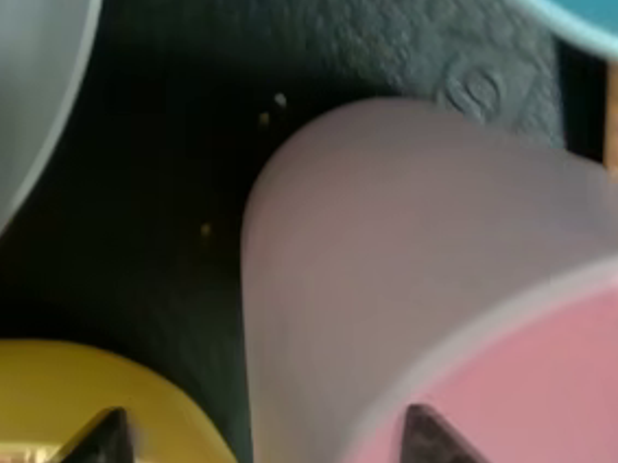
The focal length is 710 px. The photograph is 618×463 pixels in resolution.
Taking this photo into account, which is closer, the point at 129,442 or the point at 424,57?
the point at 129,442

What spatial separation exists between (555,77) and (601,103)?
14 millimetres

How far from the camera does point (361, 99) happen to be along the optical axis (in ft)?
0.478

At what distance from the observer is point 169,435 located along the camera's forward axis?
0.442ft

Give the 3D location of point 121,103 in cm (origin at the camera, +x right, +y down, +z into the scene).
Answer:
(-3.6, -2.5, 13.4)

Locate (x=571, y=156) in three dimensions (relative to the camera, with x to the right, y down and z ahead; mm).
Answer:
(55, -16, 152)

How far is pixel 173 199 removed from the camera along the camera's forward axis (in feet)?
0.478

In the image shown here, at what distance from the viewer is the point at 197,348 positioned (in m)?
0.163

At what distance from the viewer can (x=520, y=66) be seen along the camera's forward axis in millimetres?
151

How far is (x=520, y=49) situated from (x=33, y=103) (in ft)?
0.322

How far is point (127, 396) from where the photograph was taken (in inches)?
5.44

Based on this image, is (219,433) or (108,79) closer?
(108,79)

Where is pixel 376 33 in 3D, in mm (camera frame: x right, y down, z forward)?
(13, -39, 140)

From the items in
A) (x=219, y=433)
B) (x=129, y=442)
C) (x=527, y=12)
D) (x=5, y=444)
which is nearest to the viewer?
(x=527, y=12)

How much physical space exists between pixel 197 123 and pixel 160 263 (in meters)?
0.032

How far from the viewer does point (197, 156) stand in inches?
5.62

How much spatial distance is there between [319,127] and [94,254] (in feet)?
0.176

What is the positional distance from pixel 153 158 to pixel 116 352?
47mm

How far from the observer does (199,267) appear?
0.506ft

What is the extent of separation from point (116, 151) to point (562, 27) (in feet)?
0.329

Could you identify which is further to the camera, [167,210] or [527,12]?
[167,210]

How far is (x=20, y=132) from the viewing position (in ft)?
0.379

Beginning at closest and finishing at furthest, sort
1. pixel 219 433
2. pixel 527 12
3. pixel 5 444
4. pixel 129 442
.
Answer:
pixel 527 12 < pixel 129 442 < pixel 5 444 < pixel 219 433
